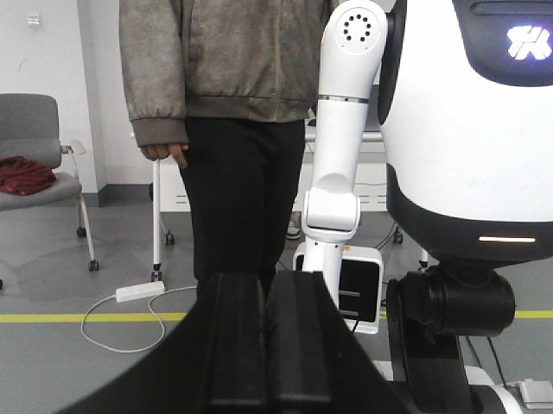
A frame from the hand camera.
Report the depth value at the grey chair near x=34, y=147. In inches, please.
99.1 inches
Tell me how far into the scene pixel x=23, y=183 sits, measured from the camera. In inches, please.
85.5 inches
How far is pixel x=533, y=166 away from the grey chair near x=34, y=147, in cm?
258.9 centimetres
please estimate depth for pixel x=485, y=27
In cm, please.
58.2 centimetres
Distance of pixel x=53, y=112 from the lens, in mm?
2576 millimetres
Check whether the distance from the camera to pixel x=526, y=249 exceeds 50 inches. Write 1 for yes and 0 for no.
0
